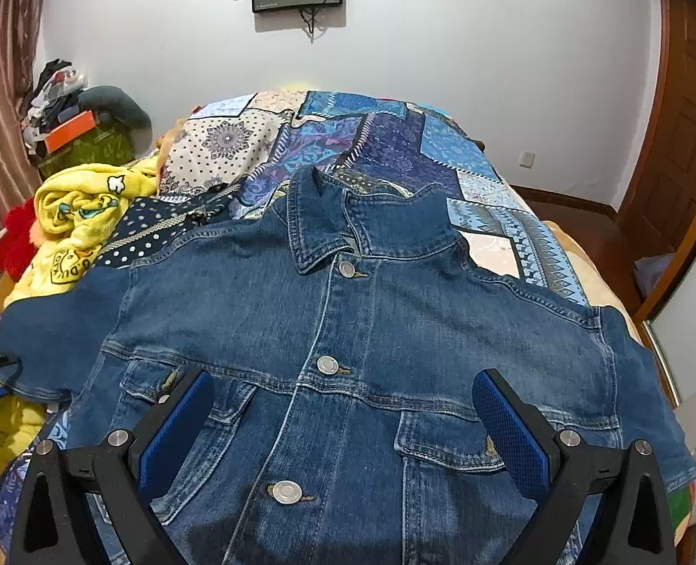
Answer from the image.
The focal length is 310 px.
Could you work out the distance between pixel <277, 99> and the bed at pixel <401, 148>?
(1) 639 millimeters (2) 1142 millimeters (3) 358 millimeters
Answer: (3) 358 millimeters
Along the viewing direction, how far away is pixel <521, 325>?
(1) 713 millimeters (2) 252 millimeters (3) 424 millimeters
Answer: (2) 252 millimeters
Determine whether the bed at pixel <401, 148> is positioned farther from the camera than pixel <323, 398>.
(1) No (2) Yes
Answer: (2) Yes
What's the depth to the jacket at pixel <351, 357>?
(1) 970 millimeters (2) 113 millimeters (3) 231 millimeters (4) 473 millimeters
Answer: (3) 231 millimeters
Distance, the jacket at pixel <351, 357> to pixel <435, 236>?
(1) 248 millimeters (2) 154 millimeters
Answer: (2) 154 millimeters
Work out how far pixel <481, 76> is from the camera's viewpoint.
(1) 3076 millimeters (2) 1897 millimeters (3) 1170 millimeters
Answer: (3) 1170 millimeters
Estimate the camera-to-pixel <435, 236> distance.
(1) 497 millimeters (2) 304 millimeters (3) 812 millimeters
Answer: (2) 304 millimeters
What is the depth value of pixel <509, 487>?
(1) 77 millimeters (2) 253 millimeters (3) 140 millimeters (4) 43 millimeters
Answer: (3) 140 millimeters
